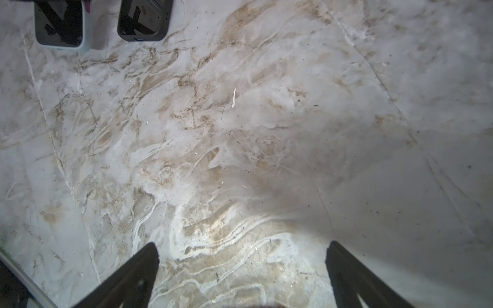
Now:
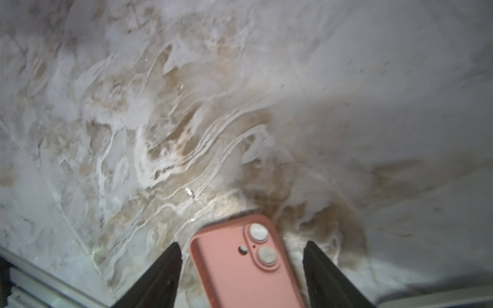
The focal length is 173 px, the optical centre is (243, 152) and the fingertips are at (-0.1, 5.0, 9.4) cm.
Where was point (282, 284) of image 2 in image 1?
out of view
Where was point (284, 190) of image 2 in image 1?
[303, 297]
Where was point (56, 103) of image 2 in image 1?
[112, 165]
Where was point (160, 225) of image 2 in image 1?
[182, 298]
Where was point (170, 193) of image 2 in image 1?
[196, 270]
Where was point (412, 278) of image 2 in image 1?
out of view
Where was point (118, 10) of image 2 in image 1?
[179, 111]
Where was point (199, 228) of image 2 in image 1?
out of view
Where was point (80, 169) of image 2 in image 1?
[119, 226]
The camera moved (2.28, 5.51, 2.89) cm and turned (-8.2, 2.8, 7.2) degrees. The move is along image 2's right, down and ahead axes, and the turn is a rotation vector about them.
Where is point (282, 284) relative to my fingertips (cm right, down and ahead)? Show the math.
Match in image 1: out of view, so can't triangulate
Depth by eye ≈ 13.0 cm
Right of the camera ≈ 2.9 cm
Down from the camera ≈ 9.3 cm
From the fingertips = (right, down, depth) - fingertips = (2.9, 9.3, 13.0) - (-0.1, 5.0, 9.4) = (3.0, 4.3, 3.6) cm
Is that point where the fingertips would close? no
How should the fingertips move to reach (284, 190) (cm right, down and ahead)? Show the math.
Match in image 1: (303, 297)
Lens distortion: small, but non-square pixels can throw off triangulation
Depth by eye ≈ 12.3 cm
Right of the camera ≈ 2.9 cm
Down from the camera ≈ 2.5 cm
From the fingertips = (right, down, depth) - fingertips = (2.9, 2.5, 12.3) - (-0.1, 5.0, 9.4) = (3.0, -2.5, 2.9) cm
Is that point where the fingertips would close? no
